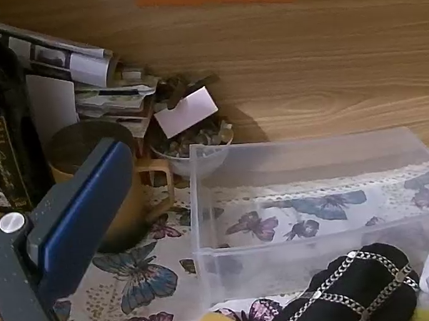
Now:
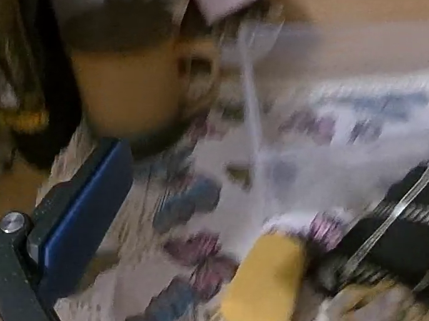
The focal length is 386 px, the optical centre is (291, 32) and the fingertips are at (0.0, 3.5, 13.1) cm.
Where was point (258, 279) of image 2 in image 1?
out of view
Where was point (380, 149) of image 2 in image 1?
[316, 245]
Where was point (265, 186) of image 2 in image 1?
[212, 275]
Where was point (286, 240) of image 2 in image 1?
[228, 318]
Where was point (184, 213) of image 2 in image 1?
[146, 297]
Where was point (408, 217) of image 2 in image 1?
[326, 298]
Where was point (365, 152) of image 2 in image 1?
[303, 247]
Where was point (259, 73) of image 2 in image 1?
[210, 181]
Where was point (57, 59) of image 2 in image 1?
[40, 169]
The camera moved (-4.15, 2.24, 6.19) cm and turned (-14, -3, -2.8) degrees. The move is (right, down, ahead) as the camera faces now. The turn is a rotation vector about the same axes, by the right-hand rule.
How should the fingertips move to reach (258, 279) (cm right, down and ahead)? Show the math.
Same point in image 1: out of view, so can't triangulate
Depth by eye ≈ 18.1 cm
Right of the camera ≈ -1.8 cm
Down from the camera ≈ 13.7 cm
Offset = (right, down, depth) - fingertips = (-1.8, 13.7, 18.1) - (0.0, 3.5, 13.1) = (-1.8, 10.2, 5.0) cm
Is that point where the fingertips would close? no
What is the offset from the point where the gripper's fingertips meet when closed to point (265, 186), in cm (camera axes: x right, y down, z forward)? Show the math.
Same point in image 1: (212, 275)
Lens distortion: too large to triangulate
Depth by eye ≈ 22.8 cm
Right of the camera ≈ -1.6 cm
Down from the camera ≈ 9.7 cm
Offset = (right, down, depth) - fingertips = (-1.6, 9.7, 22.8) - (0.0, 3.5, 13.1) = (-1.6, 6.2, 9.7) cm
Is that point where the fingertips would close? no
